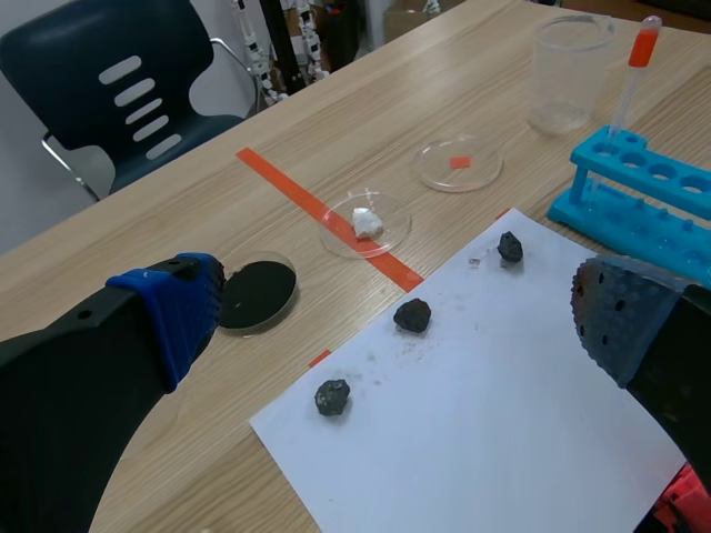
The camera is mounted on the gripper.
How far is the white paper sheet at <484, 424> from where the picture was taken (m)? 0.289 m
To pick up the dark grey rock at <331, 394>, how wide is it across (m)? 0.023 m
